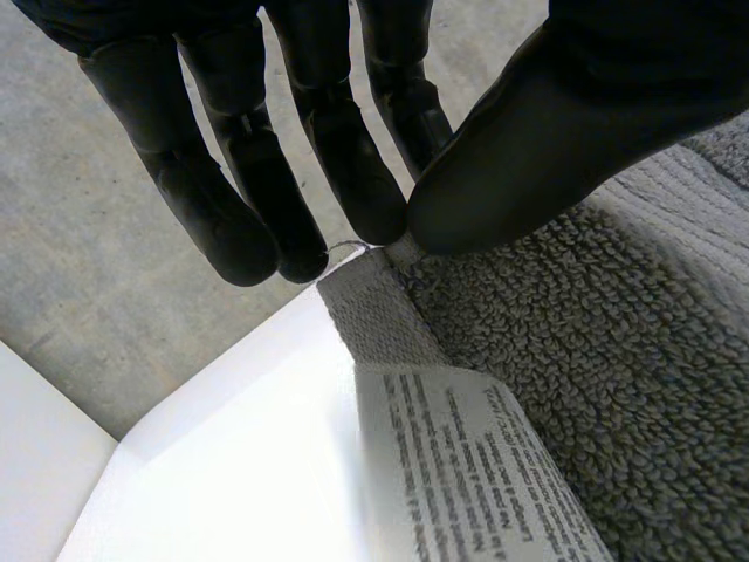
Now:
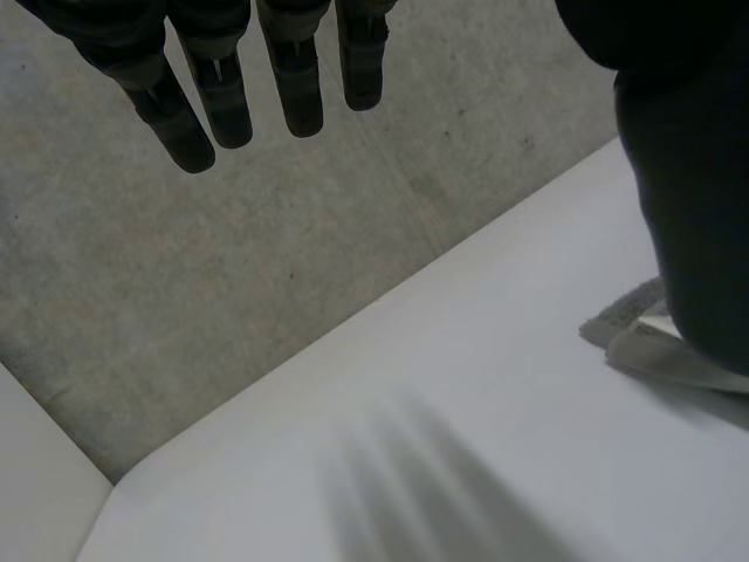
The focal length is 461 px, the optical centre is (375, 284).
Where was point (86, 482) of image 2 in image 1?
[83, 440]
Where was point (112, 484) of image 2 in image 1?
[117, 440]
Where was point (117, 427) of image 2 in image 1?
[116, 377]
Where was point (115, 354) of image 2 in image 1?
[102, 291]
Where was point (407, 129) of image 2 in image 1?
out of view
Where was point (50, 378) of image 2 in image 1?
[29, 323]
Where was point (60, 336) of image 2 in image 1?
[33, 272]
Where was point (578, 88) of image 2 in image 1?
out of view
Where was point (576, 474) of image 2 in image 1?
out of view
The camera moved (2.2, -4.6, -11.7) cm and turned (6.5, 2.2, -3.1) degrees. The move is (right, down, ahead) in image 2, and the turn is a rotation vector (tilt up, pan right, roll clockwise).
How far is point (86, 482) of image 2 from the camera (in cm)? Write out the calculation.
Same point in image 1: (83, 440)
Lens distortion: small
With the camera's turn undone = (83, 440) rotated by (-6.5, -2.2, 3.1) degrees = (33, 488)
Parallax in x = 33 - 86 = -53 px
Pixels from centre = 33 - 375 = -342 px
Depth = (focal length · move right - pixels from centre · move ahead) / parallax = (461 · 2.2 - (-342) · (-11.7)) / (-53) = (1014.2 - 4001.4) / (-53) = -2987.2 / (-53) = 56.4 cm
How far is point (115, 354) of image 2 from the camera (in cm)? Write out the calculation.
Same point in image 1: (102, 291)
Lens distortion: small
With the camera's turn undone = (102, 291) rotated by (-6.5, -2.2, 3.1) degrees = (74, 329)
Parallax in x = 74 - 115 = -41 px
Pixels from centre = 74 - 375 = -301 px
Depth = (focal length · move right - pixels from centre · move ahead) / parallax = (461 · 2.2 - (-301) · (-11.7)) / (-41) = (1014.2 - 3521.7) / (-41) = -2507.5 / (-41) = 61.2 cm
